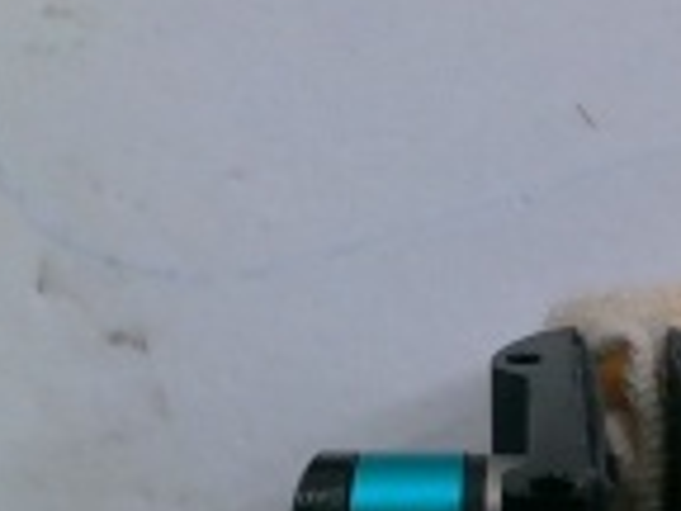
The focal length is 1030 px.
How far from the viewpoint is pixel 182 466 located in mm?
128

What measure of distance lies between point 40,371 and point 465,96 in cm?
8.2

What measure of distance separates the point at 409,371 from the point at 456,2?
82 mm

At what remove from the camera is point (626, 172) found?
0.166 meters

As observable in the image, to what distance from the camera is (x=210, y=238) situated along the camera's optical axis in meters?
0.151

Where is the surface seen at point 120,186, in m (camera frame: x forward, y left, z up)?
(0.157, 0.030, 0.009)

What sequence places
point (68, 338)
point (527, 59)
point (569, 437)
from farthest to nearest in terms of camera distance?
point (527, 59), point (68, 338), point (569, 437)

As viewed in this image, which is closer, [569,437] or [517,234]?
[569,437]

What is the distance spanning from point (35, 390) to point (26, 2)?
0.075 meters

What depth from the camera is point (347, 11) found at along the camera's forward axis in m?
0.187

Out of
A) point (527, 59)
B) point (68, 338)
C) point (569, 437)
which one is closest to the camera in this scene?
point (569, 437)

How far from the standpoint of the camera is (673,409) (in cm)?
9.6

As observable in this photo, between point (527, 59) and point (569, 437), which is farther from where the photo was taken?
point (527, 59)

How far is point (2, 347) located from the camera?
138mm

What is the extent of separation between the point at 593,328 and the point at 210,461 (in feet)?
0.162

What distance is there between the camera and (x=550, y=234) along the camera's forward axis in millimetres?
156

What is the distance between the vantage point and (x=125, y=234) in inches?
5.94

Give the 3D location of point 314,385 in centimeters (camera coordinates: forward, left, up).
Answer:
(13.6, 0.3, -1.7)

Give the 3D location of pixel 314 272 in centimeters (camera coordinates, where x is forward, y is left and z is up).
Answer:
(14.9, 0.3, -0.3)

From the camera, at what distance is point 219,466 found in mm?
128

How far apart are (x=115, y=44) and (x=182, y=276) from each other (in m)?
0.049

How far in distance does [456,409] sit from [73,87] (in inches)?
3.12
